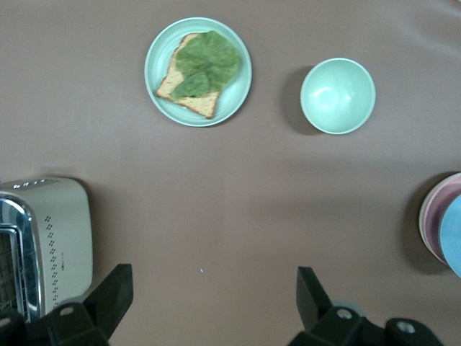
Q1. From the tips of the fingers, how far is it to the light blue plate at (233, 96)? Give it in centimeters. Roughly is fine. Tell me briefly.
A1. It measures 44 cm.

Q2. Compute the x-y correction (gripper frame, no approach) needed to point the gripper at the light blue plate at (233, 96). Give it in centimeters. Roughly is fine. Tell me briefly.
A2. Go 1 cm to the right and 18 cm up.

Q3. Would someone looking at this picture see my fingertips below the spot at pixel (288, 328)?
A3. No.

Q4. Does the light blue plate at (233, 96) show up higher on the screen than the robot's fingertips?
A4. Yes.

